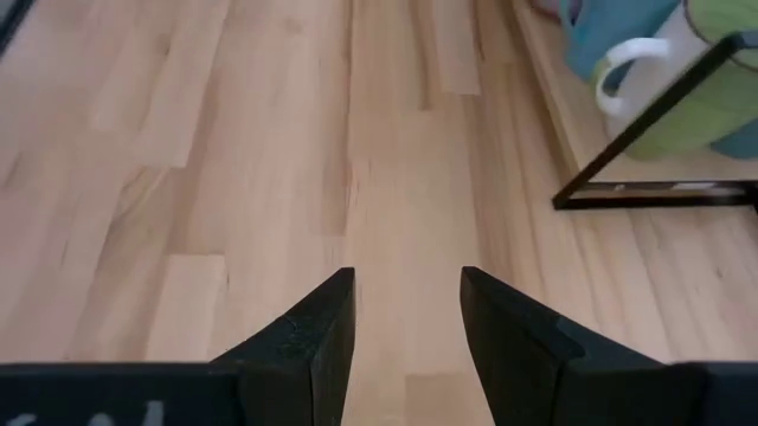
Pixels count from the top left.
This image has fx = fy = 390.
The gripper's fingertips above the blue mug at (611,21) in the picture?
no
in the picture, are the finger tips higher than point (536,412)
yes
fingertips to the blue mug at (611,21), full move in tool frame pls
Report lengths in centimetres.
right 17.9, up 9.4, forward 24.6
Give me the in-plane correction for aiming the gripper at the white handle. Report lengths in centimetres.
right 16.4, up 7.1
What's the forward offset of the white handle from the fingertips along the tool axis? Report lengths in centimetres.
18.1
